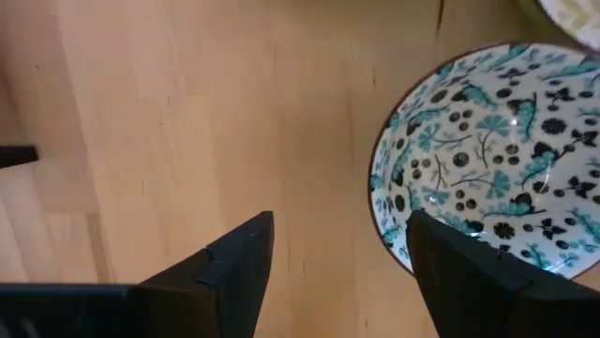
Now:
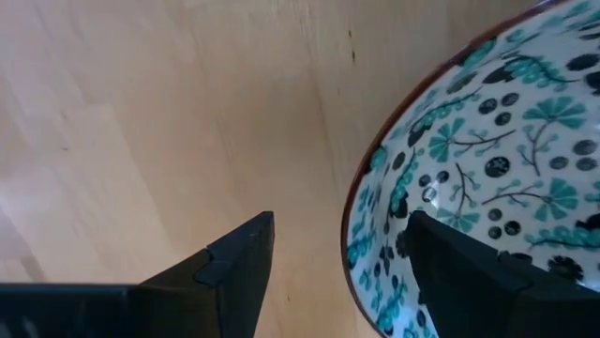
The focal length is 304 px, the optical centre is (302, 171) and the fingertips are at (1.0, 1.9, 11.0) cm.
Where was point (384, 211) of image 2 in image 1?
[388, 177]
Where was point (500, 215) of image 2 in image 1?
[463, 194]
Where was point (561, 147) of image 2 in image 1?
[498, 149]
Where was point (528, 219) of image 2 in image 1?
[481, 198]
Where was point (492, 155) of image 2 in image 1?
[457, 151]
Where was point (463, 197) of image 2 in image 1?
[439, 179]
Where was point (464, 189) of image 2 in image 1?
[440, 173]
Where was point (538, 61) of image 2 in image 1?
[480, 90]
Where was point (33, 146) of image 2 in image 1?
[137, 119]
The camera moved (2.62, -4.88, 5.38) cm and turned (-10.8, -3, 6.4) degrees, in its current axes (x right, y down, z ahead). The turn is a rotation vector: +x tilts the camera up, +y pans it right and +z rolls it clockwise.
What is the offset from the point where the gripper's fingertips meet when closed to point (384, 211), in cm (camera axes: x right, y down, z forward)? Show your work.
Same point in image 1: (388, 177)
Lens distortion: small
Corrected for the turn = (388, 177) rotated by (10.8, 3, -6.4) degrees = (404, 108)
Shift in y = 108 - 211 = -103 px
Pixels from centre = 108 - 171 = -63 px
Depth = (focal length · move down - pixels from centre · move ahead) / shift = (304 · (-4.88) - (-63) · 5.38) / (-103) = (-1483.52 - (-338.94)) / (-103) = -1144.58 / (-103) = 11.1 cm
Right of the camera = (x - centre x) · depth / focal length = (384 - 302) · 11.1 / 304 = 3.0 cm
Down from the camera = (y - centre y) · depth / focal length = (211 - 171) · 11.1 / 304 = 1.5 cm
From the fingertips = (right, down, depth) - fingertips = (3.0, 1.5, 11.1) - (1.0, 1.9, 11.0) = (2.0, -0.4, 0.1) cm
Between the fingers? yes
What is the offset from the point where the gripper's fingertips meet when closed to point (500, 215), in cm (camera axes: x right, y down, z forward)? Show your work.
Same point in image 1: (463, 194)
Lens distortion: small
Corrected for the turn = (463, 194) rotated by (10.8, 3, -6.4) degrees = (484, 117)
Shift in y = 117 - 215 = -98 px
Pixels from centre = 117 - 171 = -54 px
Depth = (focal length · move down - pixels from centre · move ahead) / shift = (304 · (-4.88) - (-54) · 5.38) / (-98) = (-1483.52 - (-290.52)) / (-98) = -1193 / (-98) = 12.2 cm
Right of the camera = (x - centre x) · depth / focal length = (500 - 302) · 12.2 / 304 = 7.9 cm
Down from the camera = (y - centre y) · depth / focal length = (215 - 171) · 12.2 / 304 = 1.8 cm
From the fingertips = (right, down, depth) - fingertips = (7.9, 1.8, 12.2) - (1.0, 1.9, 11.0) = (6.9, -0.1, 1.2) cm
Between the fingers? no
